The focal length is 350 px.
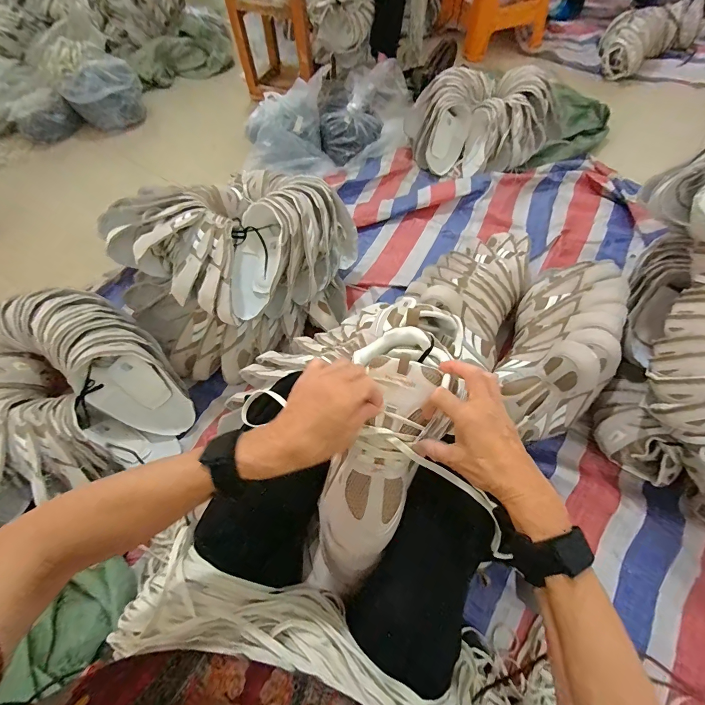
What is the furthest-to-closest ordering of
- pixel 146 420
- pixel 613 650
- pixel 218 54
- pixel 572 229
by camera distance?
pixel 218 54
pixel 572 229
pixel 146 420
pixel 613 650

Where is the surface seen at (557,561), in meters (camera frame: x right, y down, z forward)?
(0.148, 0.151, 0.256)

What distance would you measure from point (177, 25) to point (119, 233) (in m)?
1.494

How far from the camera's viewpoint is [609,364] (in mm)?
631

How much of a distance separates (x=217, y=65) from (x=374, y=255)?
1251mm

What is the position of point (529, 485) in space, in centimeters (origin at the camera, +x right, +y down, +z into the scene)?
(14.6, 11.0, 29.2)

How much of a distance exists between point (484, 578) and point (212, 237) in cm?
80.6

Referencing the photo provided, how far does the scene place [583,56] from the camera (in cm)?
144.0

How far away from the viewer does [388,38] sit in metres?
1.314

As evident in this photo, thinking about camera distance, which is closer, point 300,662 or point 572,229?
point 300,662

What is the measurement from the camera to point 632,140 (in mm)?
1257

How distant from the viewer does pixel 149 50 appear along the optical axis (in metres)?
1.500

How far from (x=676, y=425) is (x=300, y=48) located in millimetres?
1525

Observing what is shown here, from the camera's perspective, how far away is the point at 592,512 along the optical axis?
0.667 meters

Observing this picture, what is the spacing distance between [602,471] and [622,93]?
60.77 inches

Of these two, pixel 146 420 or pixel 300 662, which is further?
pixel 146 420

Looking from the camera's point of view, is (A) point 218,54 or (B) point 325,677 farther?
(A) point 218,54

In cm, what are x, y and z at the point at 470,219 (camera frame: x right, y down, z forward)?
(35.1, -39.5, 105.2)

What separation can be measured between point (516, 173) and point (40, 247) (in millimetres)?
1583

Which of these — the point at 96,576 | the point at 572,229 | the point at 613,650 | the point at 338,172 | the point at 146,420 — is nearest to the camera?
the point at 613,650

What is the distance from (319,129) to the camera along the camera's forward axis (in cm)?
120.5

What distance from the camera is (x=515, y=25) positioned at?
4.671 ft

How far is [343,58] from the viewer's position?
1.321 meters
